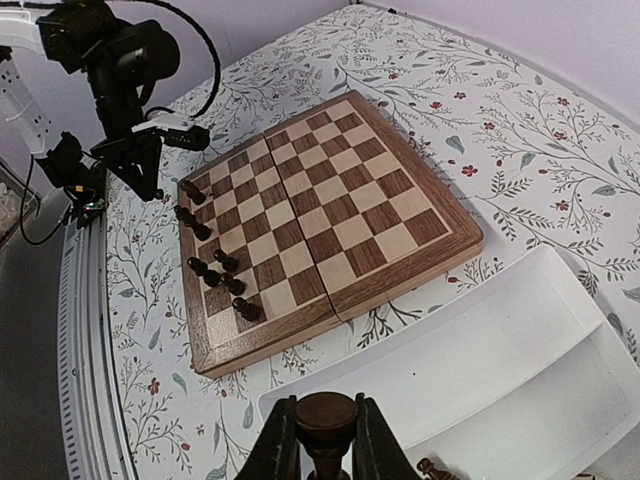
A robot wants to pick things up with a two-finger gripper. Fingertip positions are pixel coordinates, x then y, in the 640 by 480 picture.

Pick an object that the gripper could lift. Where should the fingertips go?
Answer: [[206, 259], [222, 298]]

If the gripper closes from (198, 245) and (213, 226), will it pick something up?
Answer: No

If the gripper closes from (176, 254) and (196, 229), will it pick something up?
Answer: No

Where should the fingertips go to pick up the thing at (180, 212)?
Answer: [[185, 237], [205, 214]]

